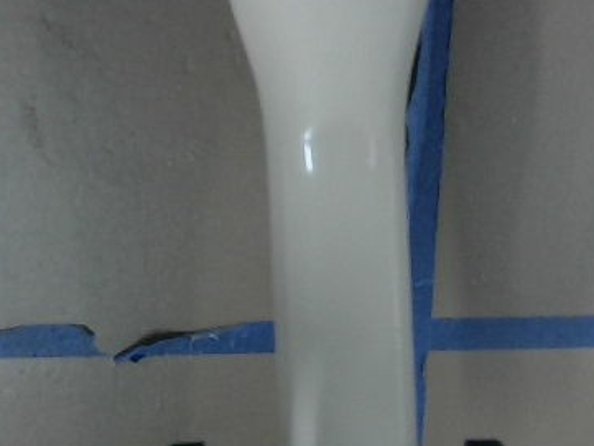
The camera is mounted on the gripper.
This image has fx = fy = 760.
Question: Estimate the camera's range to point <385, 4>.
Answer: 4.6 inches

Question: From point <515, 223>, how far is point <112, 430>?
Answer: 4.8 inches

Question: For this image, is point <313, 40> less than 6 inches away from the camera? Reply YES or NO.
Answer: YES

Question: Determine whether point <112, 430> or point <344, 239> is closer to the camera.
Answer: point <344, 239>

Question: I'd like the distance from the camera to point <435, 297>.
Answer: 7.9 inches

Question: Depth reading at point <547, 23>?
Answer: 6.9 inches

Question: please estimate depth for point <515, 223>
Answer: 7.6 inches

